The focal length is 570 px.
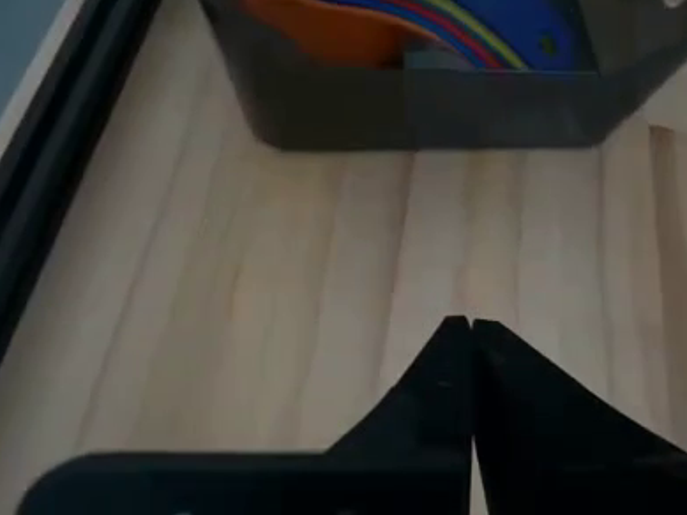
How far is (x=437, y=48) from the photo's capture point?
0.21m

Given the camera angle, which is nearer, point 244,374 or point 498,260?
point 244,374

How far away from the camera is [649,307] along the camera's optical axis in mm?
227

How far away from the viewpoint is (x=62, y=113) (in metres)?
0.24

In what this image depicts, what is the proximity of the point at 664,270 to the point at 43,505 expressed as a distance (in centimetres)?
25.4

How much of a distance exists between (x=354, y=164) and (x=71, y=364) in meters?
0.13

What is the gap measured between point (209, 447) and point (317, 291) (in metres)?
0.07

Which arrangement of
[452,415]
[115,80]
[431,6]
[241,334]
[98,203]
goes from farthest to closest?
[115,80] > [98,203] > [241,334] > [431,6] > [452,415]

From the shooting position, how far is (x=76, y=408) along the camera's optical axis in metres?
0.21

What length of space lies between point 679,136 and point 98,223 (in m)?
0.27

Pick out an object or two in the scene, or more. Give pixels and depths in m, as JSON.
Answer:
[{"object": "basket", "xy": [422, 103], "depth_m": 0.219}, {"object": "black rail", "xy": [25, 191], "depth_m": 0.231}, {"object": "measuring cups", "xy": [479, 6], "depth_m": 0.206}]

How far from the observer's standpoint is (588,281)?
23.2 cm

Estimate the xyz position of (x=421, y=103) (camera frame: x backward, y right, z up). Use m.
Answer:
(-0.219, 0.030, 0.060)

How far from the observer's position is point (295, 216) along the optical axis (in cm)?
24.1

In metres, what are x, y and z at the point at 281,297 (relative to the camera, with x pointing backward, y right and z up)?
(-0.226, -0.023, -0.015)

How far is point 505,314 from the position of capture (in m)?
0.23

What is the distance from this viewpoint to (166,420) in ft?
0.68

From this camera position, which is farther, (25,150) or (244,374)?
(25,150)
